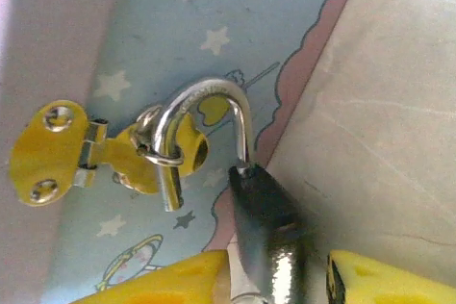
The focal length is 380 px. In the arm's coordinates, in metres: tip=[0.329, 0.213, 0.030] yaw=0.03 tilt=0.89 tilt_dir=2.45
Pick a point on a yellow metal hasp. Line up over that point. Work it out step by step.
Yellow metal hasp: pixel (55, 150)
Going straight down, the gripper lands at: (277, 269)
Offset right in the picture ≈ -0.013 m
Offset up in the picture ≈ 0.029 m
Picture right, in the arm's axes = (cos(yaw), sin(yaw)) = (cos(0.03), sin(0.03)) = (1.000, 0.030)
Picture up, in the arm's axes = (-sin(yaw), cos(yaw)) = (-0.030, 1.000)
Move = offset right × picture right + offset up × picture up = -0.013 × (1.000, 0.030) + 0.029 × (-0.030, 1.000) = (-0.014, 0.029) m
Goal = tip + move = (0.329, 0.213) + (-0.014, 0.029) = (0.315, 0.242) m
Distance to move = √((-0.014)² + 0.029²) = 0.032 m
Lined up already (within 0.02 m)? 0.032 ≥ 0.02, so no
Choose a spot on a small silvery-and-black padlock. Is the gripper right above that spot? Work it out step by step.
Small silvery-and-black padlock: pixel (262, 213)
Going straight down, the gripper lands at: (277, 269)
Offset right in the picture ≈ 0.001 m
Offset up in the picture ≈ 0.015 m
Picture right, in the arm's axes = (cos(yaw), sin(yaw)) = (cos(0.03), sin(0.03)) = (1.000, 0.030)
Picture up, in the arm's axes = (-sin(yaw), cos(yaw)) = (-0.030, 1.000)
Move = offset right × picture right + offset up × picture up = 0.001 × (1.000, 0.030) + 0.015 × (-0.030, 1.000) = (0.001, 0.015) m
Goal = tip + move = (0.329, 0.213) + (0.001, 0.015) = (0.330, 0.228) m
Distance to move = √(0.001² + 0.015²) = 0.015 m
Lined up (within 0.02 m)? 0.015 < 0.02, so yes
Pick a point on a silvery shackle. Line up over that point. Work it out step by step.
Silvery shackle: pixel (209, 92)
Going straight down, the gripper lands at: (277, 269)
Offset right in the picture ≈ 0.000 m
Offset up in the picture ≈ 0.042 m
Picture right, in the arm's axes = (cos(yaw), sin(yaw)) = (cos(0.03), sin(0.03)) = (1.000, 0.030)
Picture up, in the arm's axes = (-sin(yaw), cos(yaw)) = (-0.030, 1.000)
Move = offset right × picture right + offset up × picture up = 0.000 × (1.000, 0.030) + 0.042 × (-0.030, 1.000) = (-0.001, 0.042) m
Goal = tip + move = (0.329, 0.213) + (-0.001, 0.042) = (0.328, 0.255) m
Distance to move = √((-0.001)² + 0.042²) = 0.042 m
Lined up already (within 0.02 m)? 0.042 ≥ 0.02, so no
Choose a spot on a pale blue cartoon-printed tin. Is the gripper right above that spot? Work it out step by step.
Pale blue cartoon-printed tin: pixel (209, 1)
Going straight down, the gripper lands at: (277, 269)
Offset right in the picture ≈ 0.007 m (as if seen from straight overhead; perspective puts the point's pixel left of the landing spot)
Offset up in the picture ≈ 0.059 m
Picture right, in the arm's axes = (cos(yaw), sin(yaw)) = (cos(0.03), sin(0.03)) = (1.000, 0.030)
Picture up, in the arm's axes = (-sin(yaw), cos(yaw)) = (-0.030, 1.000)
Move = offset right × picture right + offset up × picture up = 0.007 × (1.000, 0.030) + 0.059 × (-0.030, 1.000) = (0.005, 0.059) m
Goal = tip + move = (0.329, 0.213) + (0.005, 0.059) = (0.334, 0.272) m
Distance to move = √(0.005² + 0.059²) = 0.059 m
Lined up (within 0.02 m)? 0.059 ≥ 0.02, so no
